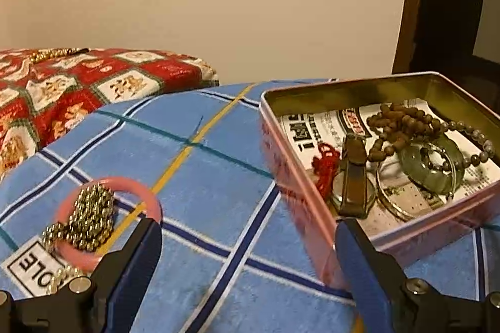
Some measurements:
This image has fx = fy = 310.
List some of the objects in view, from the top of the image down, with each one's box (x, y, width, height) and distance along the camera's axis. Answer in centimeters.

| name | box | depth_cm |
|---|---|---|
| pearl necklace | [30, 48, 58, 16] | 53.1 |
| brown bead bracelet | [366, 103, 129, 69] | 22.8 |
| red string bracelet | [311, 143, 30, 57] | 21.0 |
| pink bangle | [55, 176, 107, 96] | 15.9 |

